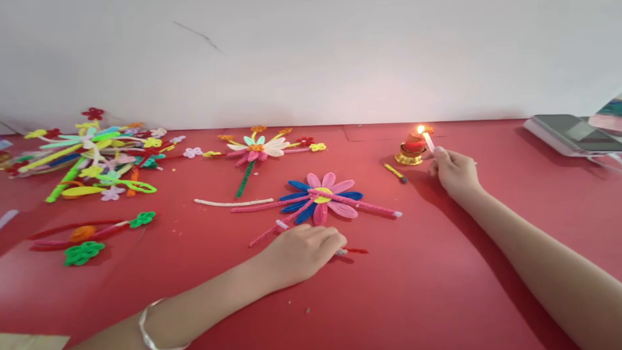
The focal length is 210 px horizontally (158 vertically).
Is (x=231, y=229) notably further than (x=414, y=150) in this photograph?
No

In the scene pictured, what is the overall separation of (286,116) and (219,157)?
225mm

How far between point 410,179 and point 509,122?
370 millimetres

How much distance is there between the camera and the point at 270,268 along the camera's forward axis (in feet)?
0.795

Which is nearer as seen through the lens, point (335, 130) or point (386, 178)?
point (386, 178)

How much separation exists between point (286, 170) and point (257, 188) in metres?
0.080

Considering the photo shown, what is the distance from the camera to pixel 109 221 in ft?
1.174

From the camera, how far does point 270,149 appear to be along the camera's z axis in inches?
18.78

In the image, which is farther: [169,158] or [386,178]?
[169,158]

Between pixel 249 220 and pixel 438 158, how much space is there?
1.122 ft

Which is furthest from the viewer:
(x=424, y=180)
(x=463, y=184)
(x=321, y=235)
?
(x=424, y=180)

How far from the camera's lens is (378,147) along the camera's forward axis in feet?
1.607

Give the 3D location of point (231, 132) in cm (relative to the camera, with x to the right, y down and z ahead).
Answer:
(-21.6, -15.5, 57.5)

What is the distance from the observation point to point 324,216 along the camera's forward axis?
341 mm

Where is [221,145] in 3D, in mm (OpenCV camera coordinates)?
(-223, -97, 523)

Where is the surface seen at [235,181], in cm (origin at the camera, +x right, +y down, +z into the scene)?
(-15.1, 1.7, 42.5)

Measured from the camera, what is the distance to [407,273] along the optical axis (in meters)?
0.278

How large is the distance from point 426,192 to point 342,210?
0.526 ft

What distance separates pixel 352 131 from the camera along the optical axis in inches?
21.48

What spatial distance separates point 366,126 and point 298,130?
7.04 inches

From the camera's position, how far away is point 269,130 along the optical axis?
0.558 meters

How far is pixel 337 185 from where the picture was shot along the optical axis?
0.389 meters

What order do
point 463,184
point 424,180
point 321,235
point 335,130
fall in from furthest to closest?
point 335,130
point 424,180
point 463,184
point 321,235
